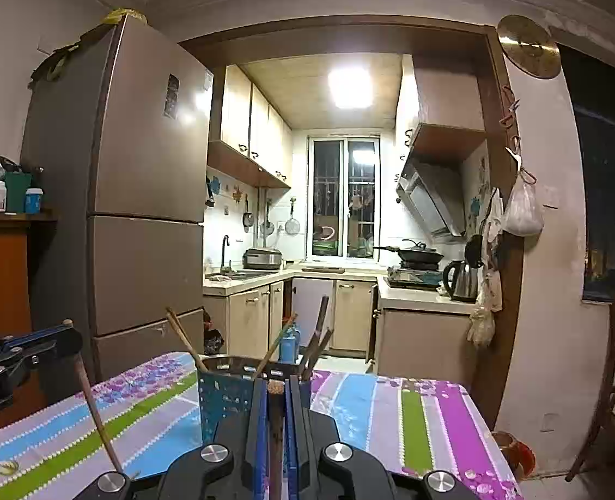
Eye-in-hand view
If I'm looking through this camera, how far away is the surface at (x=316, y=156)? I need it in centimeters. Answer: 366.1 centimeters
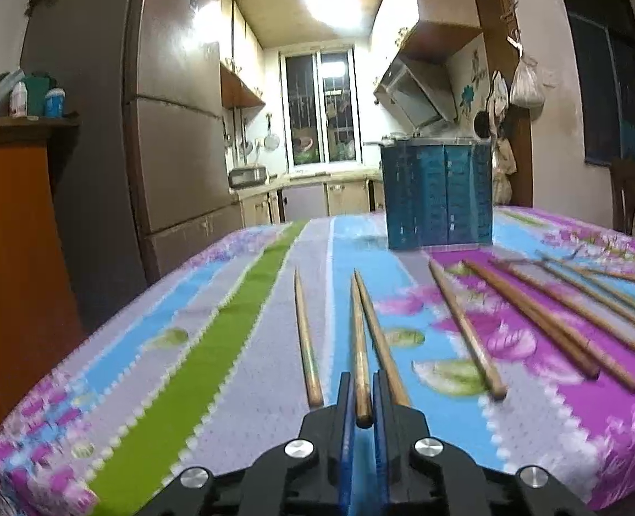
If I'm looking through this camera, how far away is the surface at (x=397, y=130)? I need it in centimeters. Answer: 324.0 centimeters
